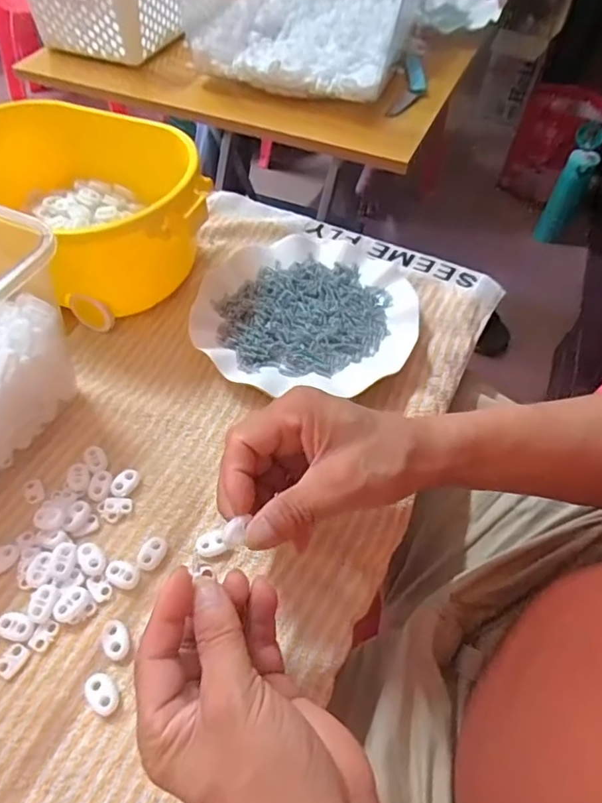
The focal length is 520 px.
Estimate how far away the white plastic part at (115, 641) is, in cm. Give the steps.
Edges: (115, 619), (115, 662)
Actual span ~ 2.5 cm
Span in the image = 662 - 619 = 43 px
Distance from the camera = focal length * actual span / span in the image = 520 * 2.5 / 43 = 30.2 cm
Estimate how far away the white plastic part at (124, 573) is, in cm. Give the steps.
Edges: (104, 575), (140, 575)
Actual span ~ 2.2 cm
Span in the image = 140 - 104 = 36 px
Distance from the camera = focal length * actual span / span in the image = 520 * 2.2 / 36 = 31.8 cm
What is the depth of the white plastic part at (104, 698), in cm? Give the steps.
Edges: (101, 672), (102, 717)
Actual span ~ 2.5 cm
Span in the image = sqrt((102 - 101)**2 + (717 - 672)**2) = 45 px
Distance from the camera = focal length * actual span / span in the image = 520 * 2.5 / 45 = 28.9 cm
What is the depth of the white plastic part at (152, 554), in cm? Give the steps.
Edges: (161, 537), (142, 571)
Actual span ~ 2.5 cm
Span in the image = sqrt((161 - 142)**2 + (571 - 537)**2) = 39 px
Distance from the camera = focal length * actual span / span in the image = 520 * 2.5 / 39 = 33.3 cm
